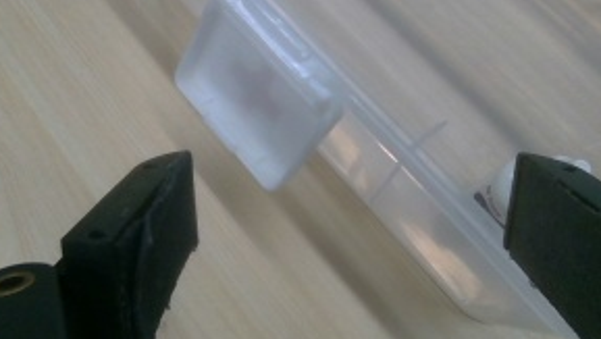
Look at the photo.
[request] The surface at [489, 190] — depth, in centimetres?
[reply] 20.1 centimetres.
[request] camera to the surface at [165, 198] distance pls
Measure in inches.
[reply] 3.3 inches.
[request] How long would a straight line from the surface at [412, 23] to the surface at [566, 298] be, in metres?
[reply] 0.217 metres.
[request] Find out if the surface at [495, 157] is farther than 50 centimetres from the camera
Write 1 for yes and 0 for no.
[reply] 0
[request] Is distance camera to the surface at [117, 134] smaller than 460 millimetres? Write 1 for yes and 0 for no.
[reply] 1
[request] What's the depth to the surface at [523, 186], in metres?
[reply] 0.095 metres.
